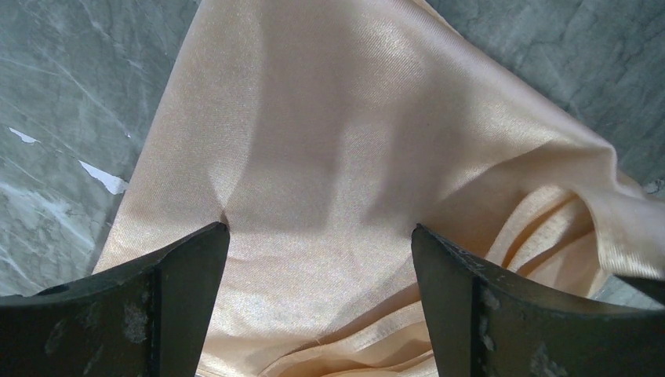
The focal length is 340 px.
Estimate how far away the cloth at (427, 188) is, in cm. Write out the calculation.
Real size ≈ 20.9 cm
Endpoints: (129, 188), (640, 188)
Size in pixels = 640 - 129 = 511 px
Distance = focal length × real size / size in pixels = 340 × 20.9 / 511 = 13.9 cm
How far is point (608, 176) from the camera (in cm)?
11.9
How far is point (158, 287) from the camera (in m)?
0.091
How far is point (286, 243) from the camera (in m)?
0.157
